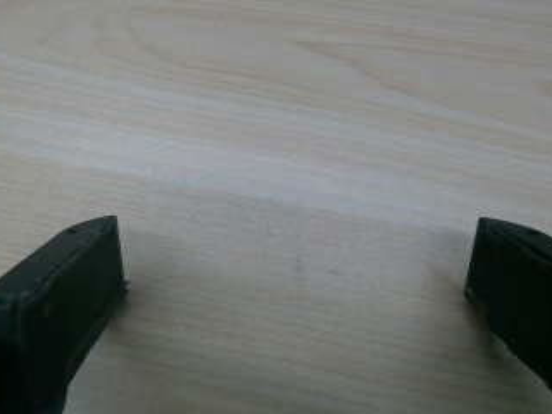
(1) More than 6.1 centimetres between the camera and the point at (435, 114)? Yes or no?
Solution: Yes
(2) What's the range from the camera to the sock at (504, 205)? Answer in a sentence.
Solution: No sock in view, so I can't say.
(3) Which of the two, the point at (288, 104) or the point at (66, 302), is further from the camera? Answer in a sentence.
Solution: The point at (288, 104) is the farther one.
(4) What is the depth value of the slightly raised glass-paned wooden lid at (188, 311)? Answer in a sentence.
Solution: No slightly raised glass-paned wooden lid in view, so I can't say.
